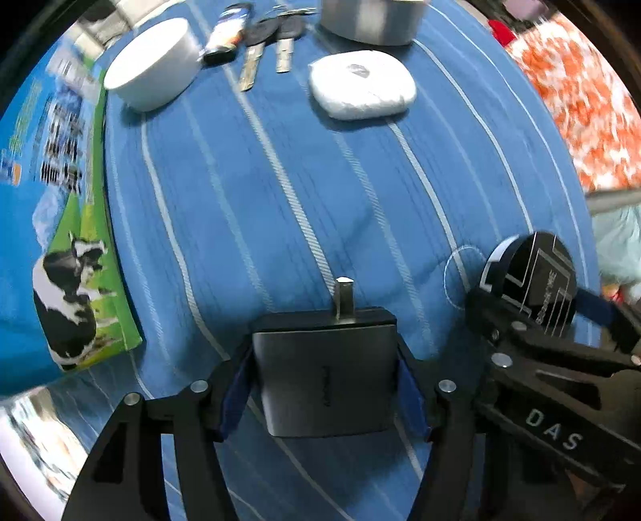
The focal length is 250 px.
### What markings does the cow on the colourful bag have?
Black and white patches.

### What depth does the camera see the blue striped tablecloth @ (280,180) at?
0.116 m

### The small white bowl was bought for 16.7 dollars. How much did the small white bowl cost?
The small white bowl cost 16.7 dollars.

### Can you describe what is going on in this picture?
A black gripper is holding a grey, block-shaped charger with metal prongs over a blue striped cloth. Around it are a small white bowl, a pair of keys, a white rounded case, a metallic container and a colourful bag with a cow on it.

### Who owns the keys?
The photo can't tell me that.

